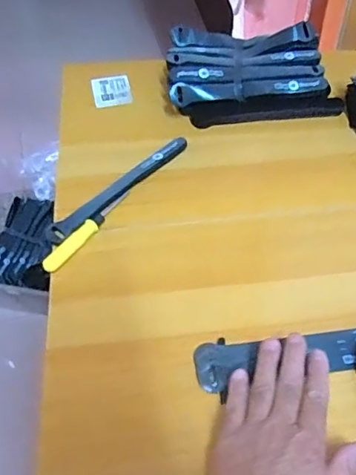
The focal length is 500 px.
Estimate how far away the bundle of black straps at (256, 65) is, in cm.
66.0
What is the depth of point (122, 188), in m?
0.556
